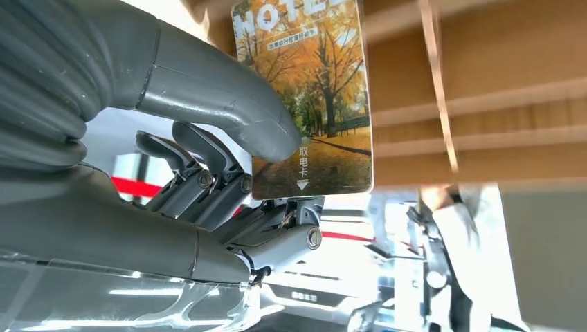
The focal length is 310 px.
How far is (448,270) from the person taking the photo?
171.0 centimetres

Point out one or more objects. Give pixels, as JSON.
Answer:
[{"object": "room key card", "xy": [314, 104]}]
